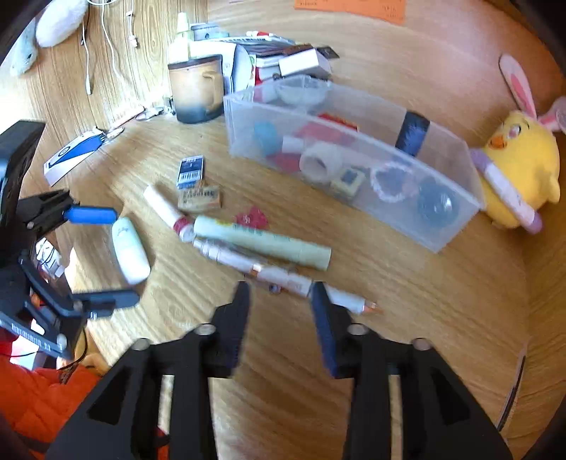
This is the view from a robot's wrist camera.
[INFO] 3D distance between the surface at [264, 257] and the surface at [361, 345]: 10.7 cm
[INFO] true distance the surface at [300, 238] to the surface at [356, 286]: 6.0 cm
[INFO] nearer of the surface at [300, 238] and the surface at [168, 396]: The surface at [168, 396]
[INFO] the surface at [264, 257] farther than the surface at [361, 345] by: 9.7 cm
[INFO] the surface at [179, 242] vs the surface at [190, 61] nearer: The surface at [179, 242]
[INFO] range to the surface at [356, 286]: 15.2 cm
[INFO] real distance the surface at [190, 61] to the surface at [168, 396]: 38.8 cm
